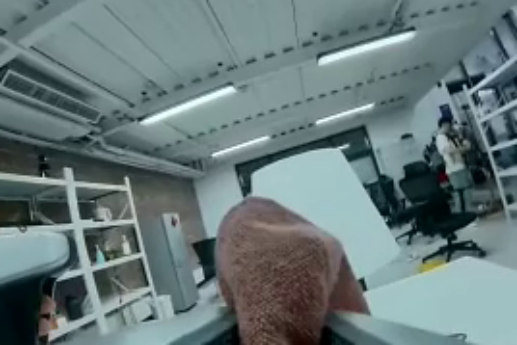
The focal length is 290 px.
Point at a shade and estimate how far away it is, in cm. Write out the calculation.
Location: (325, 197)
Opposite edges: (281, 160), (398, 251)
Size in the image = √((398 − 281)² + (251 − 160)²) = 148 px
True size ≈ 20.7 cm
Distance from the camera = focal length × true size / size in the image = 290 × 20.7 / 148 = 40.6 cm
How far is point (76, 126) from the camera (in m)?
2.907
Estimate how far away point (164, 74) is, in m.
3.156
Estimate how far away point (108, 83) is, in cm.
294.1
